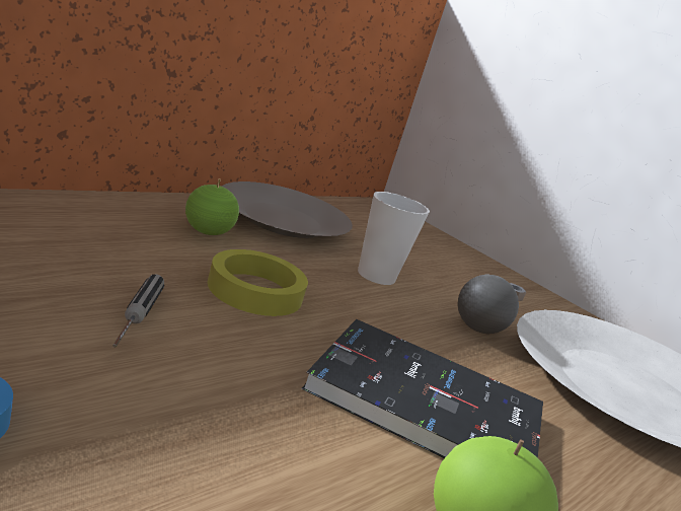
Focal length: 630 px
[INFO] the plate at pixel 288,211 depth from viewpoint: 91.2 cm
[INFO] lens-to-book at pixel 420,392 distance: 52.6 cm
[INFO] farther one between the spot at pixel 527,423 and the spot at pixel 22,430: the spot at pixel 527,423
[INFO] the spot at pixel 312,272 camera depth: 74.1 cm
